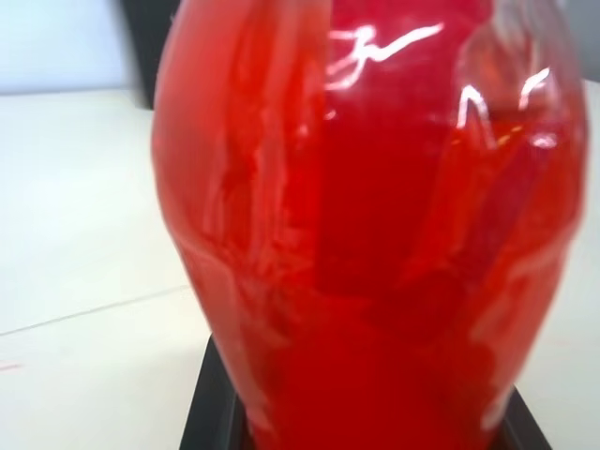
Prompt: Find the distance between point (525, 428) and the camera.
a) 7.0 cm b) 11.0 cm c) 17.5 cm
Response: a

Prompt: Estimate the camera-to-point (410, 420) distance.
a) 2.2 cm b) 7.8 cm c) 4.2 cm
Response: b

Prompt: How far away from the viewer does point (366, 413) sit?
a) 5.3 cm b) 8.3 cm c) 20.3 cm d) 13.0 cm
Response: b

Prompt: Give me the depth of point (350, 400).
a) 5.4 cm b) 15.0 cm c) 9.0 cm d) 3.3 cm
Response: c

